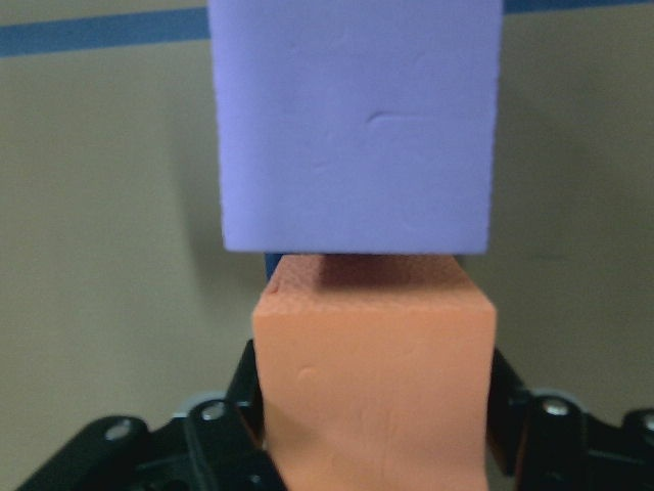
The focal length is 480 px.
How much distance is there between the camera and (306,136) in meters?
0.10

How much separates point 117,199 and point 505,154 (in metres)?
0.14

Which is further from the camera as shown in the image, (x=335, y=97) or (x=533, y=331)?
(x=533, y=331)

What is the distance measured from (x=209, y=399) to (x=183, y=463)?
1.6 cm

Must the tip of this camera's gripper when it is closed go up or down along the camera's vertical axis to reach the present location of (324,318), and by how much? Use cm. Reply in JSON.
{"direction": "up", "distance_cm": 2.1}

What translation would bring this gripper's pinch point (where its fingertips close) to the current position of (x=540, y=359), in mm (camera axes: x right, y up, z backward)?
(65, -5, -20)

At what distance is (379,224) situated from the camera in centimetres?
10.4

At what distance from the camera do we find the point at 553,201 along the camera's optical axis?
16.7cm

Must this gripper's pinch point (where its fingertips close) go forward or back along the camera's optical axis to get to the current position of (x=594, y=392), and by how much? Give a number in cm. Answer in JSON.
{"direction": "forward", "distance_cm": 2.2}

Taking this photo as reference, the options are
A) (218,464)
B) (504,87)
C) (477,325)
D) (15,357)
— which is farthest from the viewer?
(15,357)

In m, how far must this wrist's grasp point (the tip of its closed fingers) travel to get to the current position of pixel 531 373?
0.07

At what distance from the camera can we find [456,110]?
0.10m

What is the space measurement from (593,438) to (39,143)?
7.51 inches

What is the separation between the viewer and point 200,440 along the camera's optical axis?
0.10 m

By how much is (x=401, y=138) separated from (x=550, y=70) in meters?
0.09

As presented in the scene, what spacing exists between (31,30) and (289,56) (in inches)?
4.74

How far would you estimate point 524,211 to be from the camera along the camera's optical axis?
0.551ft

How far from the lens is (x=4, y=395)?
19.2 cm

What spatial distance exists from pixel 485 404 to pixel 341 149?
69 mm

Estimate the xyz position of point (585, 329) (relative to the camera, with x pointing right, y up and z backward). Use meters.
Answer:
(0.092, -0.032, -0.176)

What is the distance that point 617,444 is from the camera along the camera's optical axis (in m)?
0.10

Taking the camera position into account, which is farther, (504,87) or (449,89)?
(504,87)

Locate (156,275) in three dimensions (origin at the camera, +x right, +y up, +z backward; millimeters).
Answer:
(-67, -12, -178)

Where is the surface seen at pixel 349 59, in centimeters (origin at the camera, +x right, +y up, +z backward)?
(0.3, 3.7, -9.6)

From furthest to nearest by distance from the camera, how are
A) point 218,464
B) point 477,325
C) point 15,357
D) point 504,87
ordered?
point 15,357 → point 504,87 → point 477,325 → point 218,464

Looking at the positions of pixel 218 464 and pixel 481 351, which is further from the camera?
pixel 481 351

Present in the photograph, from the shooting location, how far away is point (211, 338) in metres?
0.18
